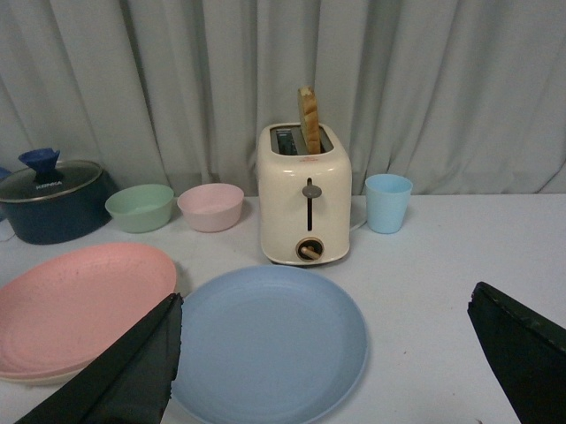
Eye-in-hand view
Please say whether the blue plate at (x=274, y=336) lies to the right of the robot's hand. no
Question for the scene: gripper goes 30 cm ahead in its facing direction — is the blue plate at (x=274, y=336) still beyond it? no
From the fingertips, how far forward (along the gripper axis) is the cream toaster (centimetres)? ~32.0 cm
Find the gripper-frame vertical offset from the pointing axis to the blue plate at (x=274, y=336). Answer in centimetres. 25.5 cm down
